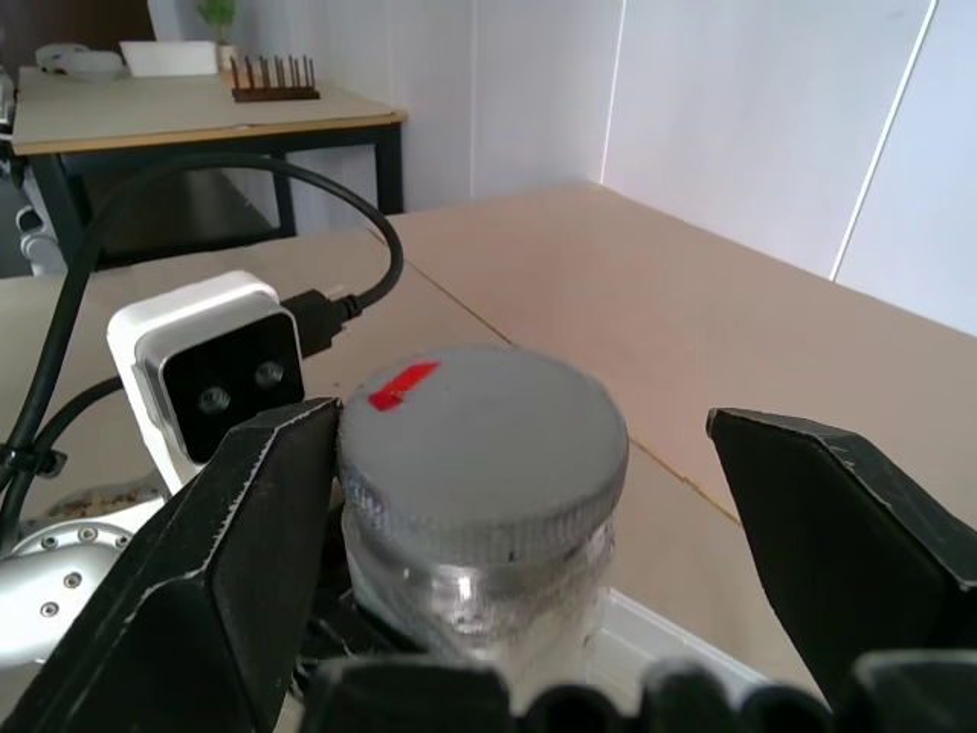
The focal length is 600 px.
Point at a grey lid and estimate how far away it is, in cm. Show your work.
Position in the image: (480, 435)
Endpoints: (341, 455), (626, 455)
Size in the image = 626 - 341 = 285 px
True size ≈ 4.3 cm
Depth = focal length · true size / size in the image = 600 · 4.3 / 285 = 9.1 cm
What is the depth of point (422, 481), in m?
0.086
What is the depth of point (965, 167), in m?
0.538
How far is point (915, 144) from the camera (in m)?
0.564
